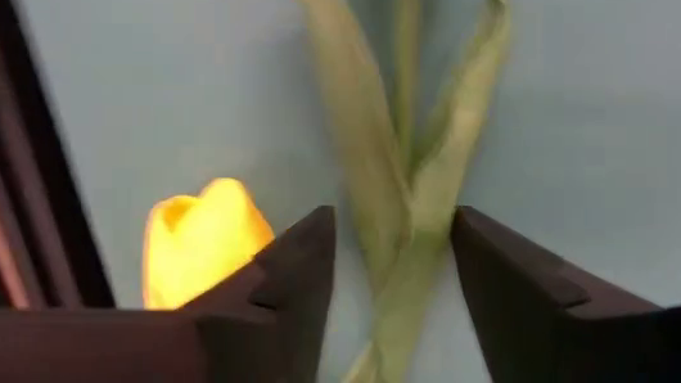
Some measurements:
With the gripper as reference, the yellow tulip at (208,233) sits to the left.
